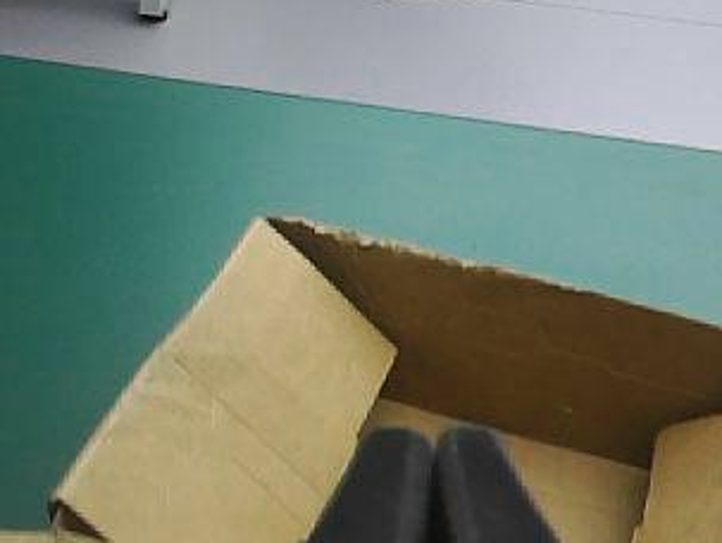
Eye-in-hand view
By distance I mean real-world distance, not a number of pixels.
(1) Can you estimate how far pixel (477,370) is from pixel (208,275)?
Solution: about 17.8 cm
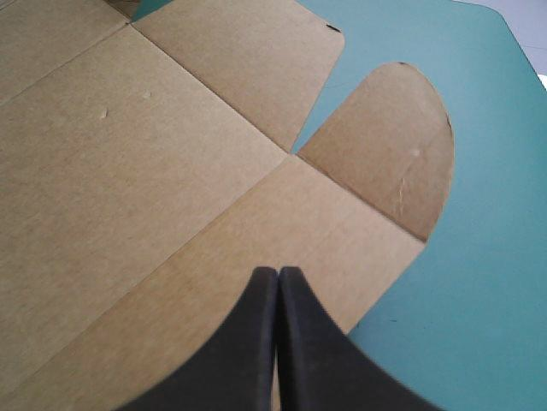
(2) Can you estimate how far pixel (261,356) is from pixel (493,293)?
Solution: about 29.7 cm
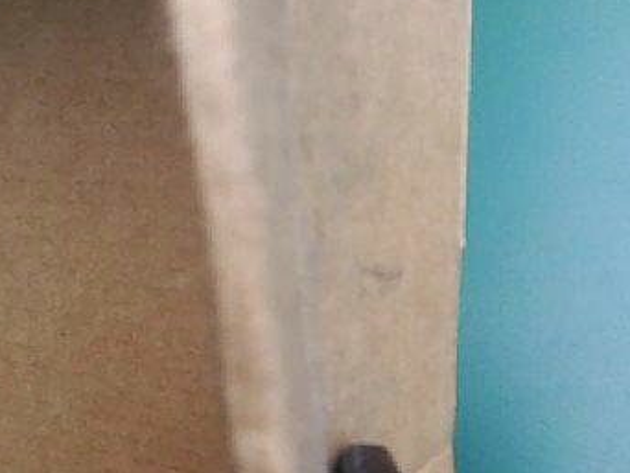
(3) Can you estimate how far pixel (603,297) is from pixel (553,385)?
Solution: about 4.1 cm
